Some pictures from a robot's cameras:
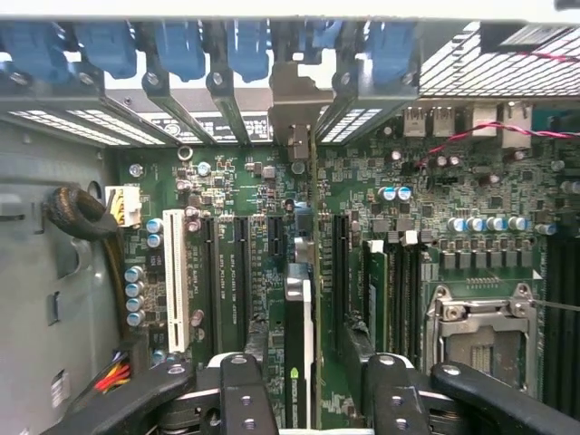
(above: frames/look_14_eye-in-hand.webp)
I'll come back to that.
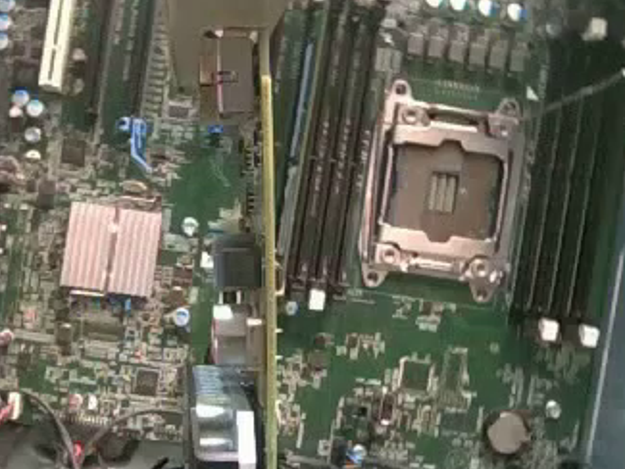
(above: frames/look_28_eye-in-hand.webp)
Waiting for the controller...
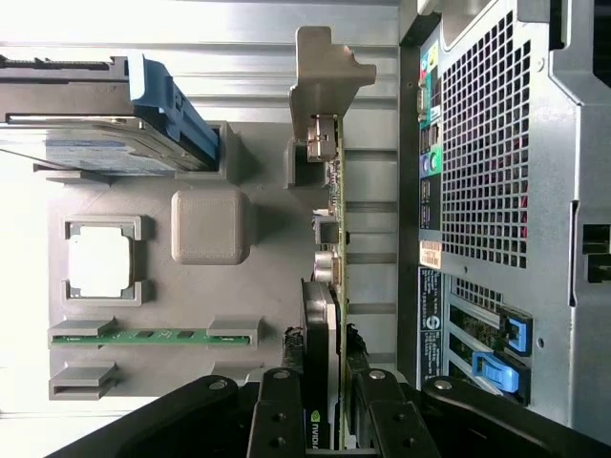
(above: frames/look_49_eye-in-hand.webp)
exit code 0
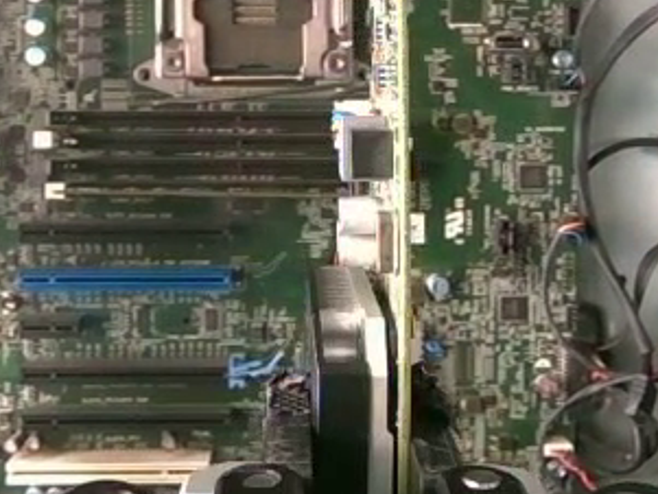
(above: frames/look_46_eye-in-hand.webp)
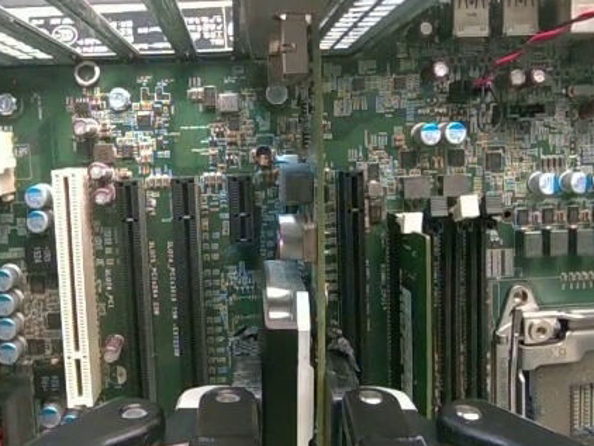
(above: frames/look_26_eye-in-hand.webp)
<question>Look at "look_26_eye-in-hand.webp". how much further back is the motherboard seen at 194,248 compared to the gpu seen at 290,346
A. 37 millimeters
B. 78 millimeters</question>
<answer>B</answer>
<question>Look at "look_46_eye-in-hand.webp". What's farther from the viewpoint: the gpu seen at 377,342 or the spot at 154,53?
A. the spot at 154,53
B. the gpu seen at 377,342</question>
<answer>A</answer>
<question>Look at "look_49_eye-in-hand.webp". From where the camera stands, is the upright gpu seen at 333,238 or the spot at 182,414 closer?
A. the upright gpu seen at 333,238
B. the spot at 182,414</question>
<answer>B</answer>
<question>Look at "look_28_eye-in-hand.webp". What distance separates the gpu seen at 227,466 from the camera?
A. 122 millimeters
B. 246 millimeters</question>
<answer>A</answer>
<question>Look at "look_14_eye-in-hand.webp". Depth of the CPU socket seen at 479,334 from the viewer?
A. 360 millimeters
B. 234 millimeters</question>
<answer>B</answer>
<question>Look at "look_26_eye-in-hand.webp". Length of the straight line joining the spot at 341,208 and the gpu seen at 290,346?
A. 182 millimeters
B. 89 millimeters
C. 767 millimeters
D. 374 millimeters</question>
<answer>B</answer>
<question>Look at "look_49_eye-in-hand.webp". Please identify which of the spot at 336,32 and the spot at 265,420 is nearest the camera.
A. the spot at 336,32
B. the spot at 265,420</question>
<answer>B</answer>
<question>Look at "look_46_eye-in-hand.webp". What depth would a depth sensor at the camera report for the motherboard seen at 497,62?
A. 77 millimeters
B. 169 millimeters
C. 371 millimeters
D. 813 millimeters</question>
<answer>C</answer>
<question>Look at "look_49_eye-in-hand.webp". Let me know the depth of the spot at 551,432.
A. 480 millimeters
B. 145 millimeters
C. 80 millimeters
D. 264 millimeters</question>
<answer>C</answer>
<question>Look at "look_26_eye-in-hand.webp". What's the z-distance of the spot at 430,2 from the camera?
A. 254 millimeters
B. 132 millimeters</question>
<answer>B</answer>
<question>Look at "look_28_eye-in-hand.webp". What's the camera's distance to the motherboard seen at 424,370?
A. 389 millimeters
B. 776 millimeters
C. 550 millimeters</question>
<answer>A</answer>
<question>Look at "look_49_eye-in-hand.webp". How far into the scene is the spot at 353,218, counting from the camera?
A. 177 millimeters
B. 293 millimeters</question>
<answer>B</answer>
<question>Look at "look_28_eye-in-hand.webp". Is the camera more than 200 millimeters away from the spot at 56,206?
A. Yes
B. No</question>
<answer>A</answer>
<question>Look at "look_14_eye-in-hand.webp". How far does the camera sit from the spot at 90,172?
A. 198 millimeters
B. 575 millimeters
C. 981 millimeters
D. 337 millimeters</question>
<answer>A</answer>
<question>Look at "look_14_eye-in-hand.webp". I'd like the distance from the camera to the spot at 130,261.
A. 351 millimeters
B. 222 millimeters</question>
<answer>B</answer>
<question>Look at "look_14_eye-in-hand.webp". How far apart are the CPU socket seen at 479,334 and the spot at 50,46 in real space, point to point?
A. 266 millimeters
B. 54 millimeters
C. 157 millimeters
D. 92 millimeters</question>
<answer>A</answer>
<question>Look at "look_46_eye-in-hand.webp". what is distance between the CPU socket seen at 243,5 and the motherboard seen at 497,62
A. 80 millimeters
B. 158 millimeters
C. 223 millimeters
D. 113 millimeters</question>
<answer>D</answer>
